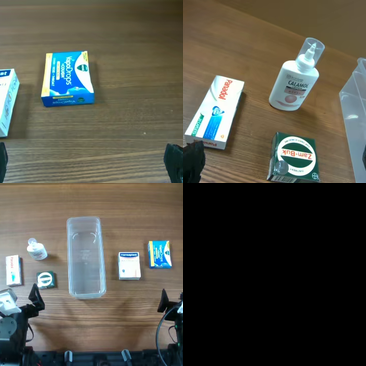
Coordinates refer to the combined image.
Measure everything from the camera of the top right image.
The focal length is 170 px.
gripper translation to the green Zam-Buk box located at (294, 157): right by 1.4 centimetres / down by 10.6 centimetres / forward by 9.2 centimetres
the white Panadol box located at (216, 112) approach depth from the gripper tips: 12.7 centimetres
the white Calamol bottle located at (295, 82) offset left or right of the fingertips: right by 1.6 centimetres
camera range to the white Calamol bottle located at (295, 82): 26.0 centimetres
side shift to align with the white Panadol box located at (216, 112): left by 9.7 centimetres
